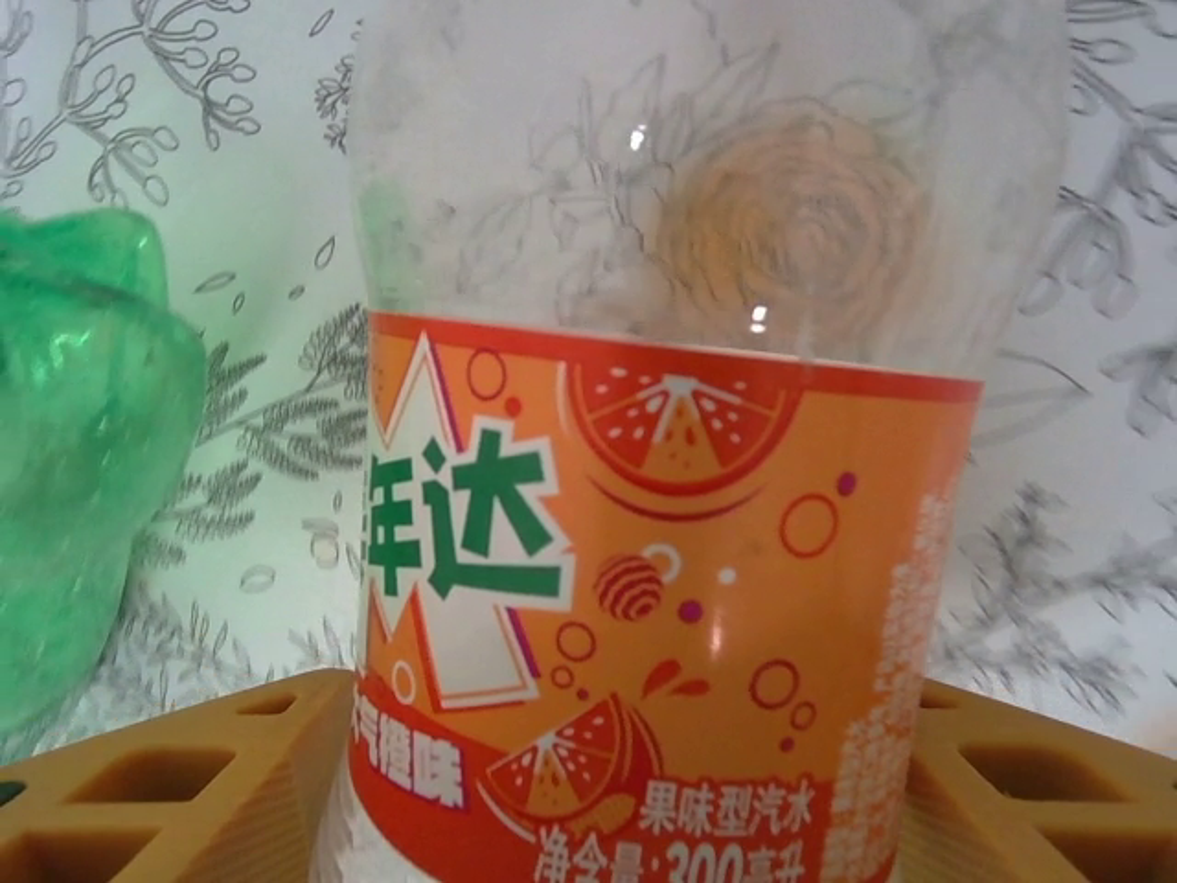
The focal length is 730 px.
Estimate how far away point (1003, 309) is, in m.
0.103
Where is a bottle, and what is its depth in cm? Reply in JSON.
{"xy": [696, 249], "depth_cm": 11.2}
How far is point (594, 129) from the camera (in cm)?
11.4
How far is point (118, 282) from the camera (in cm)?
9.8
